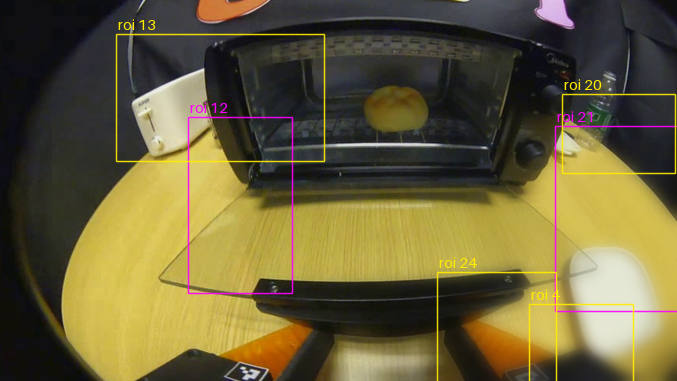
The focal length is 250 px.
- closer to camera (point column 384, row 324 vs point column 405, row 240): point column 384, row 324
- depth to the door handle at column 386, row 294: 9.3 centimetres
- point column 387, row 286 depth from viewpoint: 9.7 centimetres
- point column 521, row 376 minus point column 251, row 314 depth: -10.8 centimetres
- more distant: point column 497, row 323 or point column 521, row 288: point column 497, row 323
